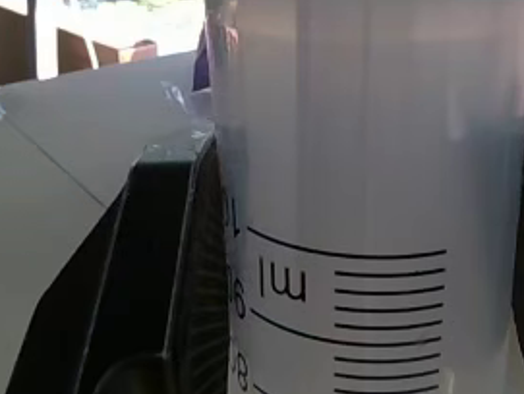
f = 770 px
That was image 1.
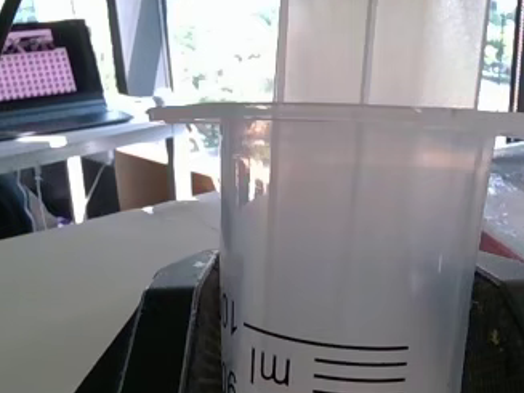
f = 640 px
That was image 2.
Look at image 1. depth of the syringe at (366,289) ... 84 mm
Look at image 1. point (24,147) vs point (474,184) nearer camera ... point (474,184)
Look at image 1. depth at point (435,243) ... 82 mm
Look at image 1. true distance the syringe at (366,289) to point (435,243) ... 9 mm
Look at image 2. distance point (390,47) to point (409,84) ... 5 mm
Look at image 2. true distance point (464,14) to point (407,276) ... 34 mm
